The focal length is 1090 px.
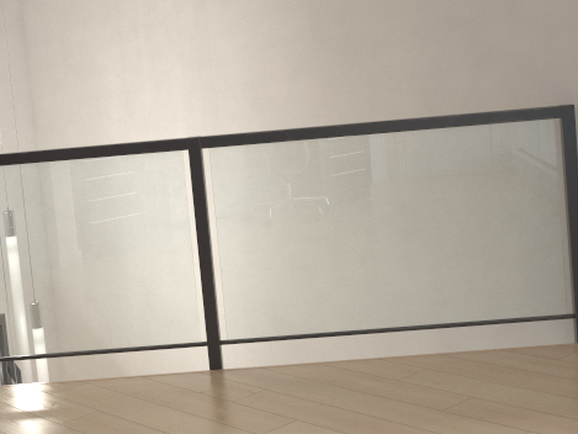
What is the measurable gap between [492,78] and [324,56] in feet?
3.51

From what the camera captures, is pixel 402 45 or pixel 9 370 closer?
pixel 402 45

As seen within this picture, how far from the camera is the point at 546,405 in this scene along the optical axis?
12.9 feet

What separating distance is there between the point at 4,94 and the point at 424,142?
13.7 ft

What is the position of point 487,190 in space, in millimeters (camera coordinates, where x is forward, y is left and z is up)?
(4584, -831, 112)

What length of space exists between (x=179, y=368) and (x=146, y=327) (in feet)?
7.82

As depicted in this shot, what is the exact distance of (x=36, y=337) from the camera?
4.77 m

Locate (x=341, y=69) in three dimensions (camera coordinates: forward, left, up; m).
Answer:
(5.56, -0.27, 0.75)

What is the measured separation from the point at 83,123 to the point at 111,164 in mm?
2922

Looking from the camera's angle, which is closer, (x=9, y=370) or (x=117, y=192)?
(x=117, y=192)

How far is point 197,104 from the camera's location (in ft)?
21.3

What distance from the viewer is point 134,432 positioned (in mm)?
4028

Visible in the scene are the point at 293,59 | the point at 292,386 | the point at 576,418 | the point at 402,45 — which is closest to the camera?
the point at 576,418

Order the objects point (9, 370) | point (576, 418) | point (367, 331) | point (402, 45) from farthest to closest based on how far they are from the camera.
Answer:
point (9, 370), point (402, 45), point (367, 331), point (576, 418)

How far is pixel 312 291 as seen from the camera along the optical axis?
468 cm

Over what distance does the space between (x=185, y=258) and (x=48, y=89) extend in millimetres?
3462

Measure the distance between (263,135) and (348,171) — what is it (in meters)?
0.39

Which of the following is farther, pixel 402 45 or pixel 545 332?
pixel 402 45

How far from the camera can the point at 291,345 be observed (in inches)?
245

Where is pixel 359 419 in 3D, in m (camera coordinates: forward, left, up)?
(3.94, -0.25, -0.72)

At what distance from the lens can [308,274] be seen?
184 inches

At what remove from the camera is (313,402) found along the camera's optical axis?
13.7ft

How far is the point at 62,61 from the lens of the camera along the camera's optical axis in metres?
7.53
